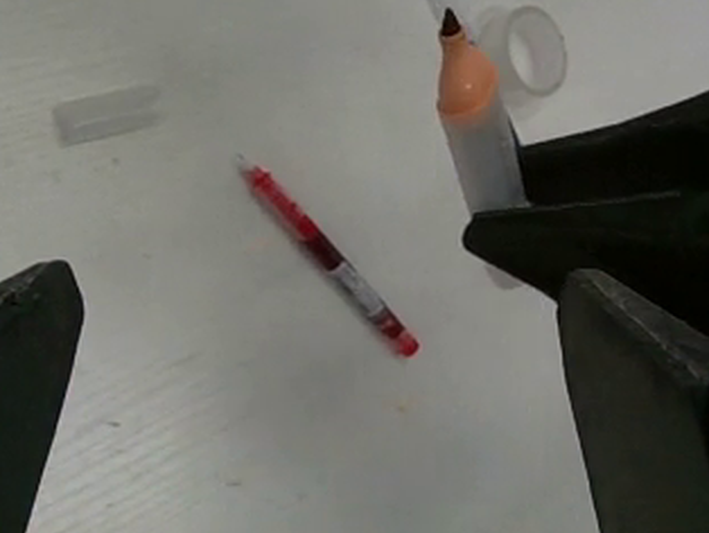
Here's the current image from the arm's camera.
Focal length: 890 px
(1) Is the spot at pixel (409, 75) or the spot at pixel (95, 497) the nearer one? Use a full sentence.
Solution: In this photo, of the spot at pixel (409, 75) and the spot at pixel (95, 497), the one closer to the camera is the spot at pixel (95, 497).
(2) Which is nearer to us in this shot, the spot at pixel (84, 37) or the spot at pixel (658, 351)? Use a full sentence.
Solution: Checking the spot at pixel (84, 37) against the spot at pixel (658, 351), the one with less depth is the spot at pixel (658, 351).
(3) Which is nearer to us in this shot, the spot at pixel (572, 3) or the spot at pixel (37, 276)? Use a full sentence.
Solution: Of the two, the spot at pixel (572, 3) and the spot at pixel (37, 276), the one nearest the camera is the spot at pixel (37, 276).
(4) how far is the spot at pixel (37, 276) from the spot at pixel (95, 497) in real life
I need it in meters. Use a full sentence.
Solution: Between the spot at pixel (95, 497) and the spot at pixel (37, 276), the distance is 0.215 m.
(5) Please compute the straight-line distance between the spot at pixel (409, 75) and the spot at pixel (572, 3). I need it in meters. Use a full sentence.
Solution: The spot at pixel (409, 75) and the spot at pixel (572, 3) sit about 0.143 m from each other.
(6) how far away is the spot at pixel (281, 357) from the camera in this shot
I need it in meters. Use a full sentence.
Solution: The photo places the spot at pixel (281, 357) at a depth of 0.380 m.
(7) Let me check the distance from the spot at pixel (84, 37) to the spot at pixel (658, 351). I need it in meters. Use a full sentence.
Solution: The distance separating the spot at pixel (84, 37) and the spot at pixel (658, 351) is roughly 0.287 m.
